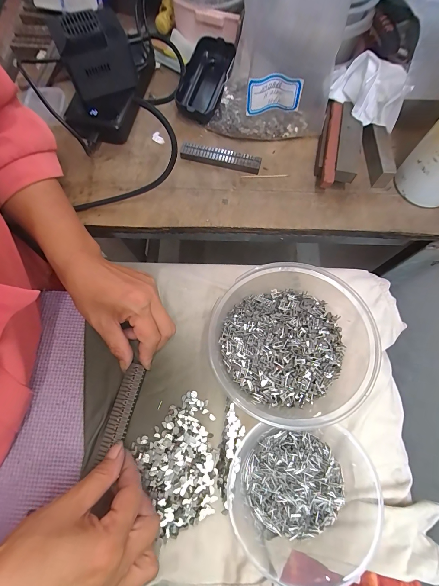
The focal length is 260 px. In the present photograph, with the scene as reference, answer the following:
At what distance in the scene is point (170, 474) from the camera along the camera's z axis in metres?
0.240

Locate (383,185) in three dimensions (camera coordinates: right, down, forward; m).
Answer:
(0.197, -0.128, 0.323)

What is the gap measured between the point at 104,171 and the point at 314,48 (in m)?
0.270

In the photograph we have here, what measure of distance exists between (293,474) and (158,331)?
7.15 inches

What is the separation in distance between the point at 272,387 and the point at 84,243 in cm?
22.4

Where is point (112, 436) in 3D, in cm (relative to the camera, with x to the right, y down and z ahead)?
(-10.1, 13.7, 24.6)

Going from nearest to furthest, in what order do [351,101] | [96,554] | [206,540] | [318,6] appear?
[96,554] → [206,540] → [318,6] → [351,101]

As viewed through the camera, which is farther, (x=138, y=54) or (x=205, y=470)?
(x=138, y=54)

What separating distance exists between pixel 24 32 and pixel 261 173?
38.0 centimetres

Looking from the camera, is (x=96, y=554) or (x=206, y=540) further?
(x=206, y=540)

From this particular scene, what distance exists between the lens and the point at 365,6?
0.269 m

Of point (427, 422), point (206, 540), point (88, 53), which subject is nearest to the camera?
point (206, 540)

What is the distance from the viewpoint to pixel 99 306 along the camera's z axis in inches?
9.44

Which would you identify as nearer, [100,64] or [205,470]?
[205,470]

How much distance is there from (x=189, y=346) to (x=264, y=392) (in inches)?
3.72

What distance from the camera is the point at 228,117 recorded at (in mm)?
333

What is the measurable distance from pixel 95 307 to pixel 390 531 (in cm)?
32.8

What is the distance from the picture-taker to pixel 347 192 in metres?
0.328

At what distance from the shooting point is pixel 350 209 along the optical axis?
316 millimetres

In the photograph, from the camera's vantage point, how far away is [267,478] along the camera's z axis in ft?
0.765

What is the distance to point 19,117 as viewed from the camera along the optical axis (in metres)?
0.256

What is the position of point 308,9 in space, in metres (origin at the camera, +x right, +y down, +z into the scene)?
(0.090, -0.286, 0.281)

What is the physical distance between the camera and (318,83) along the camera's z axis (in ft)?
1.062
